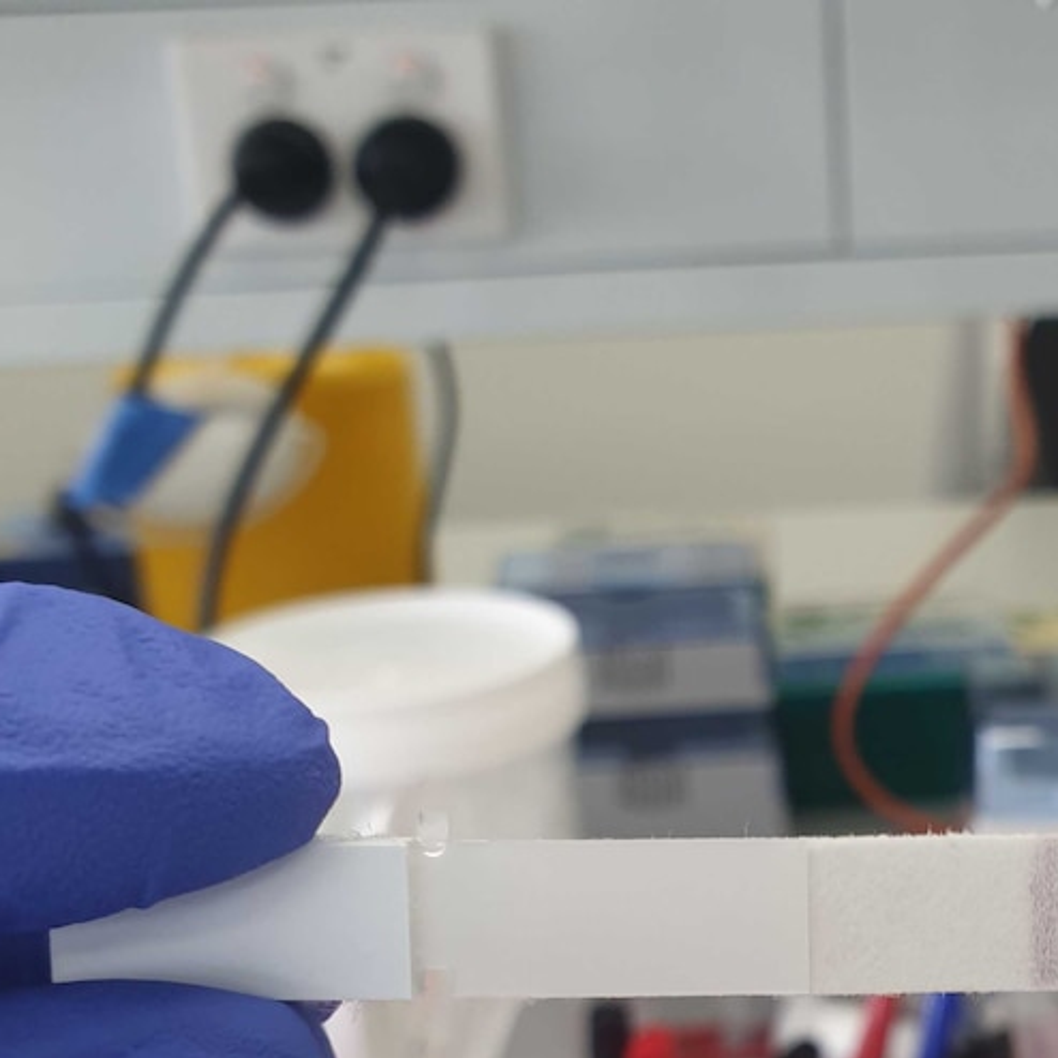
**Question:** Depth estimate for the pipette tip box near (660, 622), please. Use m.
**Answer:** Looks like 0.852 m.

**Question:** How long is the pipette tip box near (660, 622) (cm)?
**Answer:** around 10.2 cm

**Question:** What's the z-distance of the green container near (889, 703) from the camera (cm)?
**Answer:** It's roughly 88.1 cm from the lens.

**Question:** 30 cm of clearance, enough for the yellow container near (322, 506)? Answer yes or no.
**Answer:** Yes

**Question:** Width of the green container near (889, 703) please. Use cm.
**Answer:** Maybe 9.1 cm.

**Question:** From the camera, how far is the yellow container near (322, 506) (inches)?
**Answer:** Around 35.7 in.

